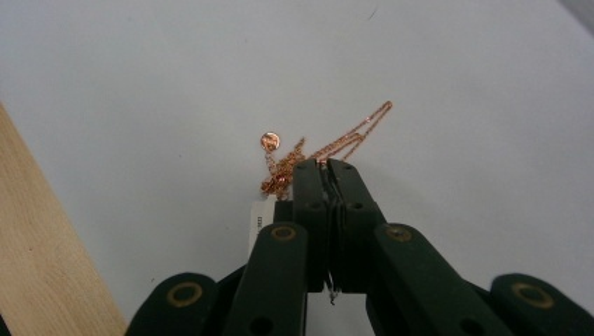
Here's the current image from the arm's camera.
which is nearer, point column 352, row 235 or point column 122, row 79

Point column 352, row 235

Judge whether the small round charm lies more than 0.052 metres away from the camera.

Yes

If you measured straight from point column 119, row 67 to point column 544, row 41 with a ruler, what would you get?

0.172 metres

